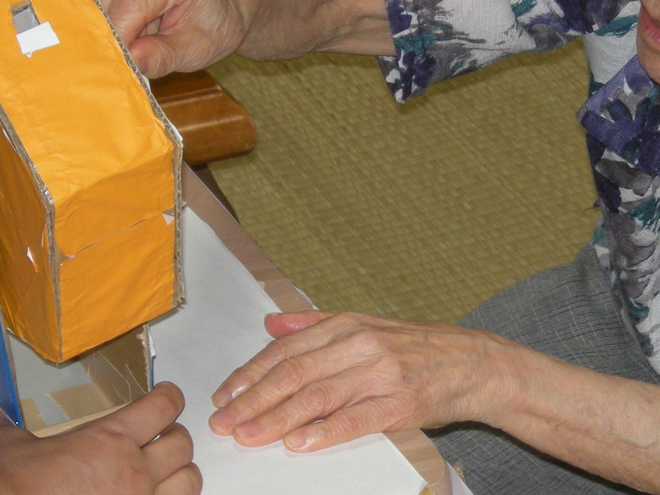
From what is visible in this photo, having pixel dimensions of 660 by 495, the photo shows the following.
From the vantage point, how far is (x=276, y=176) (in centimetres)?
199

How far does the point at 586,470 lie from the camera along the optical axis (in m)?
1.08

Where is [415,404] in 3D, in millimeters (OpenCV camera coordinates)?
(51, 93, 934)

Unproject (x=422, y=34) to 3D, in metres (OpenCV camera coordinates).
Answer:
(0.08, -0.18, 1.32)

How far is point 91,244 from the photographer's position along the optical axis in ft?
2.42

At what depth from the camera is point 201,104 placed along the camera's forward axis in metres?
1.11

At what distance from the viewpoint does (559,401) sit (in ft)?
3.34

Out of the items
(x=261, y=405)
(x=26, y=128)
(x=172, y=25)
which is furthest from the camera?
(x=172, y=25)

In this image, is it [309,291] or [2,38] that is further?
[309,291]

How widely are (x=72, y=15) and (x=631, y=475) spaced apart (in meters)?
0.53

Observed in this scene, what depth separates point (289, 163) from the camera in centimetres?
200

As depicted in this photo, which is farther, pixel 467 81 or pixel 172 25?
pixel 467 81

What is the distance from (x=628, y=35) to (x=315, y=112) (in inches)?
32.6

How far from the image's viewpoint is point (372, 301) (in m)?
1.82

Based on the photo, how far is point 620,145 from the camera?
130 centimetres

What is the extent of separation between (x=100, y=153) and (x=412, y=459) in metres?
0.29

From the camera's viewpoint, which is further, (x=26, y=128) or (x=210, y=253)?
(x=210, y=253)

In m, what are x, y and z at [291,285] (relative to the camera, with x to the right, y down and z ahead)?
(-0.02, 0.02, 1.00)

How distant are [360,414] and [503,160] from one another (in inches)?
45.0

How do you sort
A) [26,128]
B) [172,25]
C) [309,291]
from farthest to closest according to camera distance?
[309,291] → [172,25] → [26,128]

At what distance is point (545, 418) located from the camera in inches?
40.1

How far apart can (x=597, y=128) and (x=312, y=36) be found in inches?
10.0

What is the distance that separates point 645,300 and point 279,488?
576 mm
